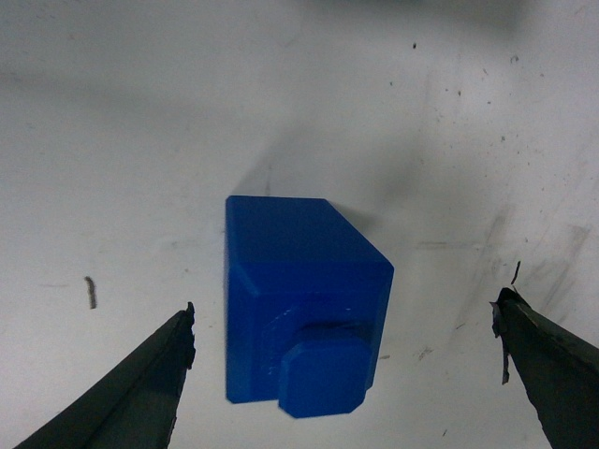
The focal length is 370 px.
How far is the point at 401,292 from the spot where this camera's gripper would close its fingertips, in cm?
10.4

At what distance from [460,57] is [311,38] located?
2.63 inches

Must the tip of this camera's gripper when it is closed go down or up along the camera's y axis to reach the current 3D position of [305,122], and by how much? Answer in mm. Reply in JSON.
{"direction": "up", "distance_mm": 66}

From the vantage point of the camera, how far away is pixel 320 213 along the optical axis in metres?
0.142

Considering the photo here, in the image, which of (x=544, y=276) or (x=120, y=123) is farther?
(x=544, y=276)

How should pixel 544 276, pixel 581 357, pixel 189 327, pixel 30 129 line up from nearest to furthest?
1. pixel 581 357
2. pixel 189 327
3. pixel 30 129
4. pixel 544 276

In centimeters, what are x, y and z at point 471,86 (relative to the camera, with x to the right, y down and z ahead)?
(7.6, -6.4, 16.5)

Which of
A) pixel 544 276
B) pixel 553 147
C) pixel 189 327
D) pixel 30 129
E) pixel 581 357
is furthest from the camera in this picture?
pixel 544 276

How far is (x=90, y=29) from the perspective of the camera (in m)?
0.126

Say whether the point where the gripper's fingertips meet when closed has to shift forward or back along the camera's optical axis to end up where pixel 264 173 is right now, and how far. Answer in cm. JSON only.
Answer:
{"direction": "forward", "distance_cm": 5.6}

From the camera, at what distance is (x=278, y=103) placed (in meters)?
0.148

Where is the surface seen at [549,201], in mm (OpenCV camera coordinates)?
(132, -15, 196)

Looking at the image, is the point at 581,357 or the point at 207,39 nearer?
the point at 581,357

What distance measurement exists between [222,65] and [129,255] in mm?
85

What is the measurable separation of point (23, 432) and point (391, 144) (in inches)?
8.41

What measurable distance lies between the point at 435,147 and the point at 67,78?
150 millimetres

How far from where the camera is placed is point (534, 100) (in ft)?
0.571

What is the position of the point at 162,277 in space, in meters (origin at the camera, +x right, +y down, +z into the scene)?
(-0.060, 0.021, 0.162)

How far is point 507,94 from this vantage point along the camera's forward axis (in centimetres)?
17.0

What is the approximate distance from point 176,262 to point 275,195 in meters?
0.052

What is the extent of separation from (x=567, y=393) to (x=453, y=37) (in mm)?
140

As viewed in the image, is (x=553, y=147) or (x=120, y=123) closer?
(x=120, y=123)

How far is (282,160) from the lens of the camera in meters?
0.156

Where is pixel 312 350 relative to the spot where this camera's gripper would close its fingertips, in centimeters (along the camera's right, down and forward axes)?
(-0.5, 0.6, -1.4)

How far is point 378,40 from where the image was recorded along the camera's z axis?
0.149 meters

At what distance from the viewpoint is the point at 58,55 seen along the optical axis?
0.127 meters

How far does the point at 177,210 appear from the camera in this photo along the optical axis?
153mm
